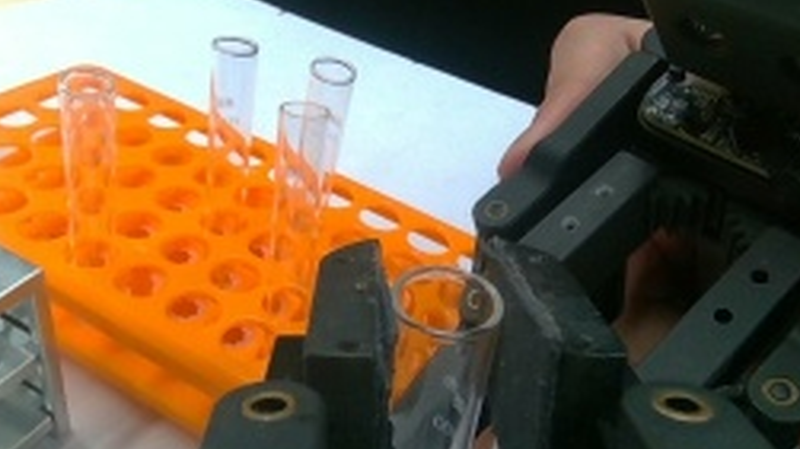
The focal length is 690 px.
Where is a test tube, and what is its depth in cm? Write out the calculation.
Location: (84, 84)
Opposite edges: (63, 169), (114, 164)
Size in pixels = sqrt((114 - 63)**2 + (169 - 164)**2) = 51 px
Real size ~ 1.5 cm
Depth = focal length * real size / size in pixels = 690 * 1.5 / 51 = 20.3 cm
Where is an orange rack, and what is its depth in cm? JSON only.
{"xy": [164, 323], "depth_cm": 21.9}
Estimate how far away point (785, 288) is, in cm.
11.4
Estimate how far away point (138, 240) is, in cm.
24.7
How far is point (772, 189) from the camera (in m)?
0.12
